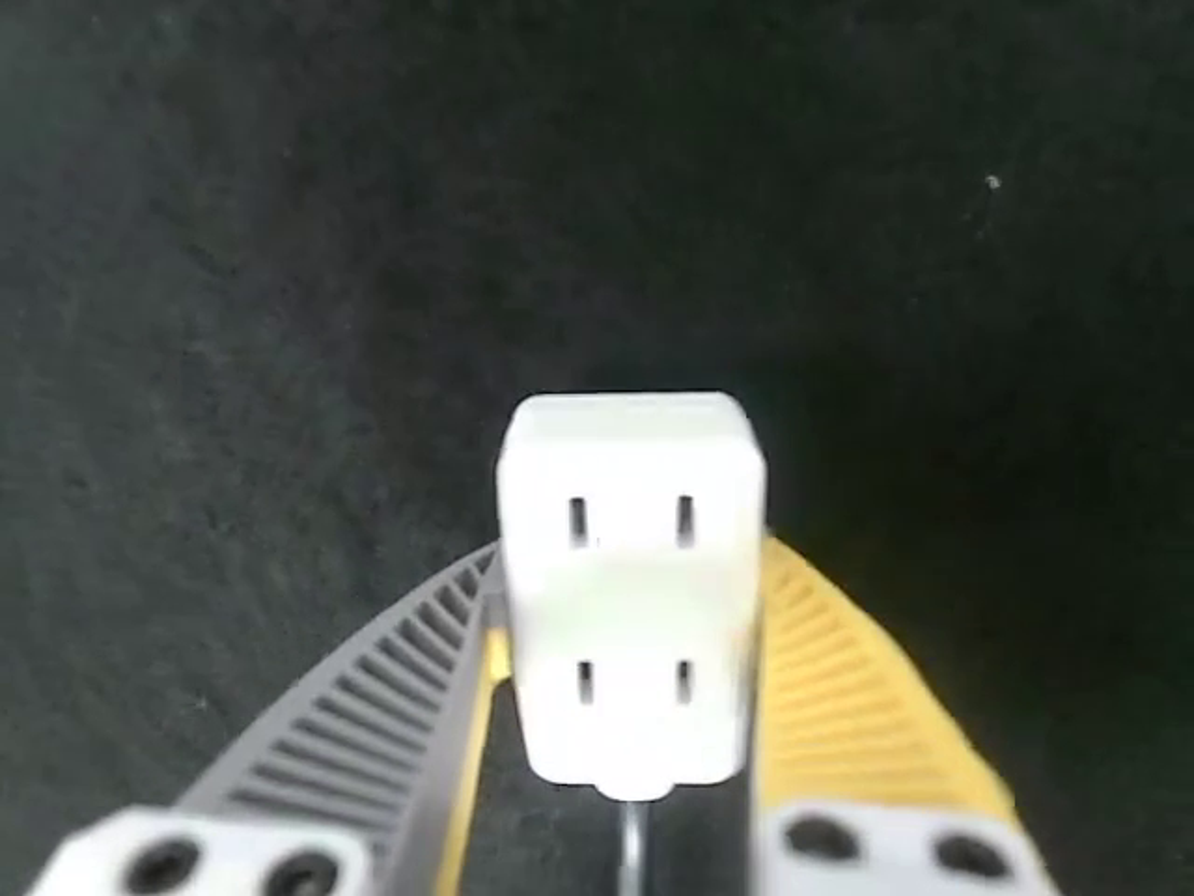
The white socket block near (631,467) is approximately 1.2 in in width.
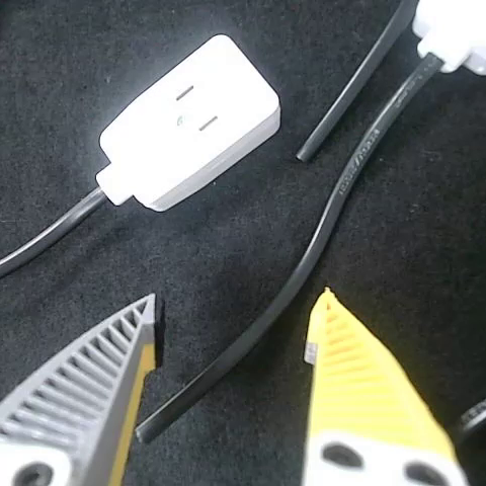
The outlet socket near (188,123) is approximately 1.3 in in width.
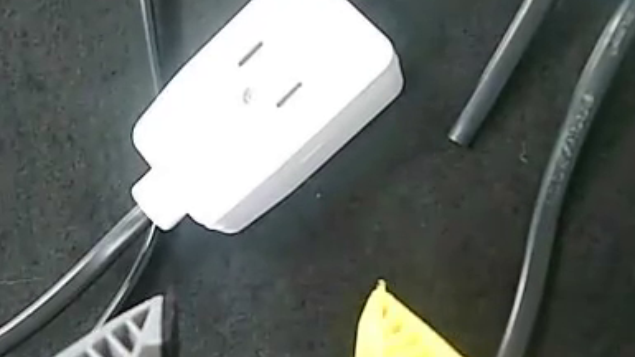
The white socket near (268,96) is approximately 1.3 in in width.
